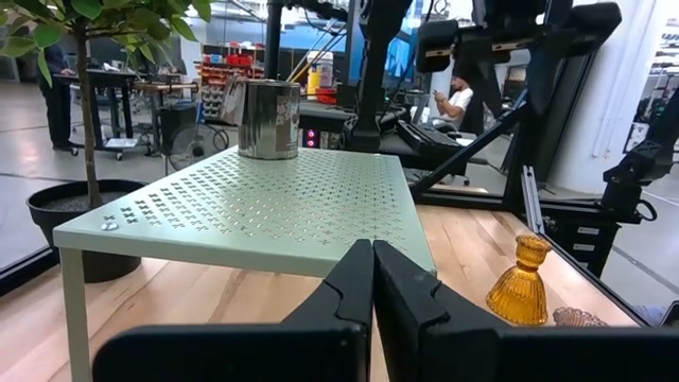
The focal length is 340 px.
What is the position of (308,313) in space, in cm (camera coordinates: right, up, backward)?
(-0.6, -2.2, -6.3)

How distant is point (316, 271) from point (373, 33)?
573mm

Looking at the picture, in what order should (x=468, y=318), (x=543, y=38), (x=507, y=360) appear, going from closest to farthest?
(x=507, y=360) → (x=468, y=318) → (x=543, y=38)

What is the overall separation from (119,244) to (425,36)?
0.357 metres

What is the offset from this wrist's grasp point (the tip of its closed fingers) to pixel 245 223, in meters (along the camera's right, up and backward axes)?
(-0.070, 0.001, -0.103)

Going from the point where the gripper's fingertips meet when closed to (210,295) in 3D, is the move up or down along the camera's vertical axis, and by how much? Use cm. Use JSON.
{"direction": "down", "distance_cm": 11.1}

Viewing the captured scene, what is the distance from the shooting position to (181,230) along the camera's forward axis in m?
0.197

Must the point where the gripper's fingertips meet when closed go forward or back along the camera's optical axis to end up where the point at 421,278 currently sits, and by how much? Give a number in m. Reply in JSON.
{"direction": "back", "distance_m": 0.032}

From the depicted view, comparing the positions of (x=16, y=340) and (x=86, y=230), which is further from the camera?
(x=16, y=340)

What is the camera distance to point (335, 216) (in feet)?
0.771

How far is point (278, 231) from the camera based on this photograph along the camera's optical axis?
0.208 m

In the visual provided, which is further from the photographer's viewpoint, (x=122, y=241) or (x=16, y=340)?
(x=16, y=340)

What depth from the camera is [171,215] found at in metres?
0.212

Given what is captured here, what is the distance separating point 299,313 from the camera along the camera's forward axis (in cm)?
6.2

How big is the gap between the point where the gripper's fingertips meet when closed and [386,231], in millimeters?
111

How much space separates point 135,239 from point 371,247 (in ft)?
0.500

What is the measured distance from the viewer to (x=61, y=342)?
0.371m

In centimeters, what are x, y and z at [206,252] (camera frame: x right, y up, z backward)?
(-7.4, -3.2, -18.7)

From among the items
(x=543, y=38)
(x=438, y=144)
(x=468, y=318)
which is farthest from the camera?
(x=438, y=144)

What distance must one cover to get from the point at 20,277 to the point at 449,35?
2.061ft

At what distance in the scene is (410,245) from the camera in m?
0.203

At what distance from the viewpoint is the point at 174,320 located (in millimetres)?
390

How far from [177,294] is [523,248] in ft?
1.441

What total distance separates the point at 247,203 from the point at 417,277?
18.8 cm

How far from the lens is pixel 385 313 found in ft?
0.279

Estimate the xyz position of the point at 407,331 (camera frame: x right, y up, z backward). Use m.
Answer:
(0.013, -0.027, -0.068)

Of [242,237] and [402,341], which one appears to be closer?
[402,341]
